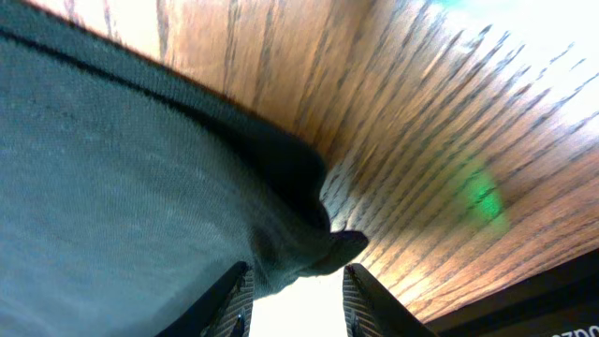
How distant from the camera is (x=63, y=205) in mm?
104

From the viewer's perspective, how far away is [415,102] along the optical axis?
0.065 meters

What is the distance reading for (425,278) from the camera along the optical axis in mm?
123

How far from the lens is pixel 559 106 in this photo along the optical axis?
6.2 cm

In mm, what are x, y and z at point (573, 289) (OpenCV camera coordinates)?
(80, 35, 87)

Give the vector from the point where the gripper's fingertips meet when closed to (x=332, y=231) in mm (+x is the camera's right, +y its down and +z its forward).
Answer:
(12, -13, 7)

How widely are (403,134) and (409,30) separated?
25 millimetres

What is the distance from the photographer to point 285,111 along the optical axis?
0.070 m

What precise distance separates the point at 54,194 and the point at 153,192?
3.6 centimetres

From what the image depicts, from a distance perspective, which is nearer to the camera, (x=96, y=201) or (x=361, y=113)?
(x=361, y=113)

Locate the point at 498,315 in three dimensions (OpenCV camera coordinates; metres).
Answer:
(0.069, 0.051, 0.103)

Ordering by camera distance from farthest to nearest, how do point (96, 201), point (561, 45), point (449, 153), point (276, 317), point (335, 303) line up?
point (276, 317) > point (335, 303) > point (96, 201) > point (449, 153) > point (561, 45)

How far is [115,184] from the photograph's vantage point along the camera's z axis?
9.2cm

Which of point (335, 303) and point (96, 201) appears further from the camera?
point (335, 303)

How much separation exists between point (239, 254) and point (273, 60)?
2.93 inches

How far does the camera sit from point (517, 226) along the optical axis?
0.304 ft

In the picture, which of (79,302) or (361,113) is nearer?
(361,113)

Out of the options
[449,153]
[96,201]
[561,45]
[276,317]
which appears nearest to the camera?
[561,45]

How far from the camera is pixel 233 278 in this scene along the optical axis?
0.257 feet

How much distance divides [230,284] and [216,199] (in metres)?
0.025

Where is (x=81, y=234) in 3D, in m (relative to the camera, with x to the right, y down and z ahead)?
(-0.086, 0.027, 0.120)

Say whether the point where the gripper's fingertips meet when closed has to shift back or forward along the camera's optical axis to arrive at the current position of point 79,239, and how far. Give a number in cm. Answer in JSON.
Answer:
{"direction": "forward", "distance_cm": 2.8}

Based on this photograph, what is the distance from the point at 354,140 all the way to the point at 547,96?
0.040 m

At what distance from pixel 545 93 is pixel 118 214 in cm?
12.5

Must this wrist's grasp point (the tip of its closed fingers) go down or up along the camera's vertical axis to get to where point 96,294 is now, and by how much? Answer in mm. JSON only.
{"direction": "down", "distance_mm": 40}

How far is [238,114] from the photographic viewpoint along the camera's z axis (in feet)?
0.226

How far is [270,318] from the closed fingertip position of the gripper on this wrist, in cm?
10.3
